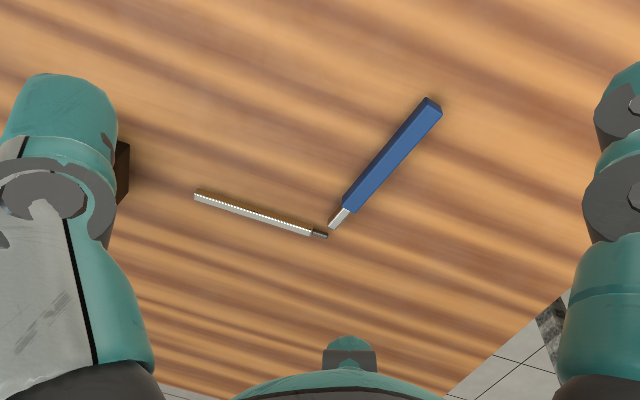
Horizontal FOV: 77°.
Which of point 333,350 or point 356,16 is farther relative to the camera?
point 356,16

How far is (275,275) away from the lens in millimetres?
455

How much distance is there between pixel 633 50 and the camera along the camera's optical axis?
274 millimetres

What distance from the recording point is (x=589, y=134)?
314mm

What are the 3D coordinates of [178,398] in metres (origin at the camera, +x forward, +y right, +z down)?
(2.492, -0.881, 1.235)

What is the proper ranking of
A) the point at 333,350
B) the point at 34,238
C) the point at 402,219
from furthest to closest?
the point at 402,219 → the point at 333,350 → the point at 34,238

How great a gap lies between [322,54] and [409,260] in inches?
8.99

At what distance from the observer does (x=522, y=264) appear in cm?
40.5

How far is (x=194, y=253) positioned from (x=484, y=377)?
199.7 centimetres

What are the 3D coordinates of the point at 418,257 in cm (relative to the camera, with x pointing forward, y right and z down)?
(41.4, 10.2, 5.9)

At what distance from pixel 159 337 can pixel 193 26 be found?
43.6cm

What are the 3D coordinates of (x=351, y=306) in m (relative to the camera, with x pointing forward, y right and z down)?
(0.474, 0.037, 0.126)

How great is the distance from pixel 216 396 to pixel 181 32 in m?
0.570

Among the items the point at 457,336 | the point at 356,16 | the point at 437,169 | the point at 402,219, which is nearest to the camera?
the point at 356,16

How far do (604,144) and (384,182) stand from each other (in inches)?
10.93

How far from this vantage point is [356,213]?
0.387 m

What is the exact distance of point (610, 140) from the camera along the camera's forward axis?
0.081 m

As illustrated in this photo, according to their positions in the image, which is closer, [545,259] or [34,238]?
[34,238]

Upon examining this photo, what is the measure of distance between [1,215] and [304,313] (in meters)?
0.450

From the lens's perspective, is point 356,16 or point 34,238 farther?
point 356,16

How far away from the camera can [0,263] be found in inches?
2.38

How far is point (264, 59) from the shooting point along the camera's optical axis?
305mm

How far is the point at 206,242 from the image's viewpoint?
0.434m
